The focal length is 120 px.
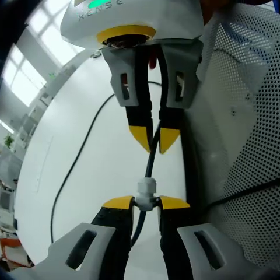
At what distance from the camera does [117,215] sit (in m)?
0.07

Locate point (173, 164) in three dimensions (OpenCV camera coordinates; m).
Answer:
(0.059, 0.044, 0.209)

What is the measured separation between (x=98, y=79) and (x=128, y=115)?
62.5cm

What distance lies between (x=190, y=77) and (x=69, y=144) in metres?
0.43

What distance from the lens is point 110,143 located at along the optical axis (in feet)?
0.99

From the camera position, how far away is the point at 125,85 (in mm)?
110

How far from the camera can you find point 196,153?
0.672 ft

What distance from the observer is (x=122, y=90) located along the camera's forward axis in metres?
0.11

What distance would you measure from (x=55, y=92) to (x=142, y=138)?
1563 millimetres

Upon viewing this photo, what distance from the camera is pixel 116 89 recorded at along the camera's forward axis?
112mm

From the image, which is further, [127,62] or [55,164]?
[55,164]

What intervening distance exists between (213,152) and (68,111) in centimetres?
65.4

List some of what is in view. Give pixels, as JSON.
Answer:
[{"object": "small white cable gland", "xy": [146, 193]}]

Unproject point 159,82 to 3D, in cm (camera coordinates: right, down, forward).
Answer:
(5.8, -17.9, 35.3)

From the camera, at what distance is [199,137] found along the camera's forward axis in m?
0.21

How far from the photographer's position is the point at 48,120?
72.2 centimetres

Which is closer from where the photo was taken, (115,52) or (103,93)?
(115,52)

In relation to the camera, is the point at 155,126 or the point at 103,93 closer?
the point at 155,126
